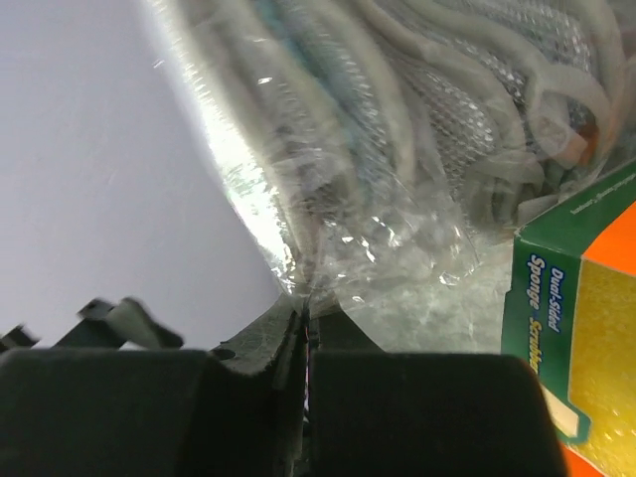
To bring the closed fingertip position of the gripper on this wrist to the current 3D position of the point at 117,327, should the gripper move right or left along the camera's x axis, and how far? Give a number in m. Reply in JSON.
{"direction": "left", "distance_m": 0.164}

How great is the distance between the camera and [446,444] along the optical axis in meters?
0.029

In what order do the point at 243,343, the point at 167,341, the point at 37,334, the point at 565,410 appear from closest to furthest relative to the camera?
the point at 243,343 → the point at 565,410 → the point at 167,341 → the point at 37,334

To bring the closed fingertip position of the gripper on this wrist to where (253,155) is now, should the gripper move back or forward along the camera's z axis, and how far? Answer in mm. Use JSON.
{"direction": "back", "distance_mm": 33}

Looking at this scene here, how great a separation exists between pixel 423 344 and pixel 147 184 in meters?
0.539

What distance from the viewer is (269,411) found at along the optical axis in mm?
52

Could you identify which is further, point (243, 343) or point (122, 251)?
point (122, 251)

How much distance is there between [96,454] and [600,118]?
13.6 cm

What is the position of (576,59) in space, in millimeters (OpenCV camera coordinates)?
(71, -50, 110)

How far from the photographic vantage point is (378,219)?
120 mm

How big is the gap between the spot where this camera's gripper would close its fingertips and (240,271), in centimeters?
58.4

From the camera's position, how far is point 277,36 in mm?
119

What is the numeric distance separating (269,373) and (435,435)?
3.1cm

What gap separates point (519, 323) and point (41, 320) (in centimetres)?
69.8

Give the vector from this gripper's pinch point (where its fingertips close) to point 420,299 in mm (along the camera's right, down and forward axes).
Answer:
(76, 28, 141)

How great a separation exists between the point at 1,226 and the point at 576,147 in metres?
0.726

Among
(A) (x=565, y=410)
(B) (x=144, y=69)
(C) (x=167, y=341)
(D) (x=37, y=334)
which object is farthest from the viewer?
(B) (x=144, y=69)

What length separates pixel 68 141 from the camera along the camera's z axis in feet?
2.006

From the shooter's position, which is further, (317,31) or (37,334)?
(37,334)

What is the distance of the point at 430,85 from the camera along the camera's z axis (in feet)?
0.380

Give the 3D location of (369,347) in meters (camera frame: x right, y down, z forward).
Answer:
(0.009, 0.022, 0.079)

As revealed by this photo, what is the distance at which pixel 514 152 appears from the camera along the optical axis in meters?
0.115

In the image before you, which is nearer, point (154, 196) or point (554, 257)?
point (554, 257)

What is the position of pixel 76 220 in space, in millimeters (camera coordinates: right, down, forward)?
(-397, -26, 614)

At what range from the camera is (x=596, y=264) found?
88mm

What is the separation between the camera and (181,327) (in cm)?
67.2

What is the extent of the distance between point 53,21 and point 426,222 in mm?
747
